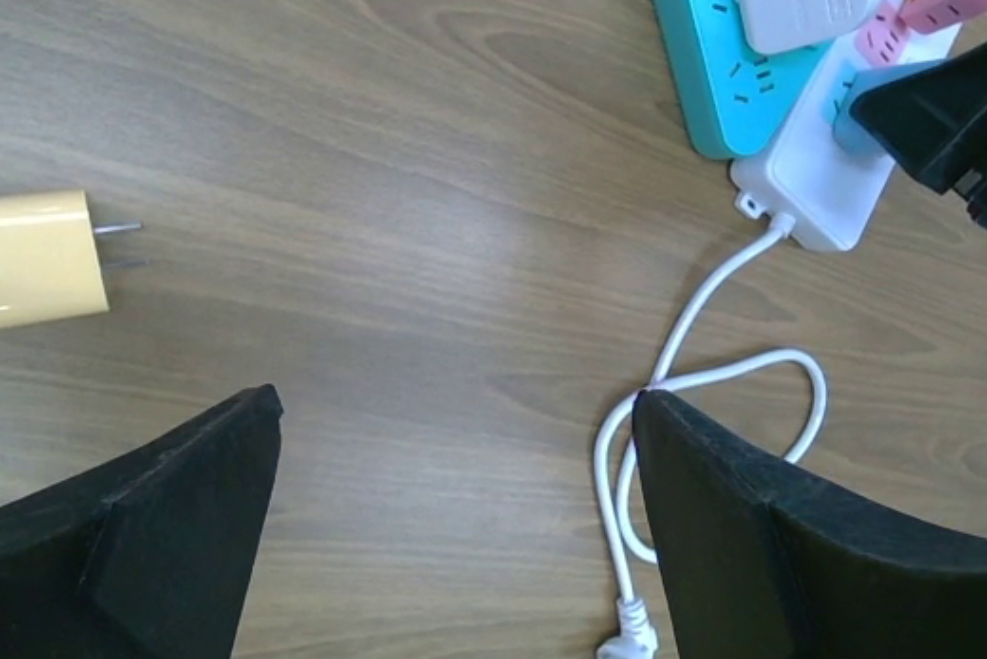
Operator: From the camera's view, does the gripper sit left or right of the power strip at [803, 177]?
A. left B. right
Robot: A
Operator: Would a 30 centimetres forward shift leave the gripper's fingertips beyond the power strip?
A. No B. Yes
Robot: B
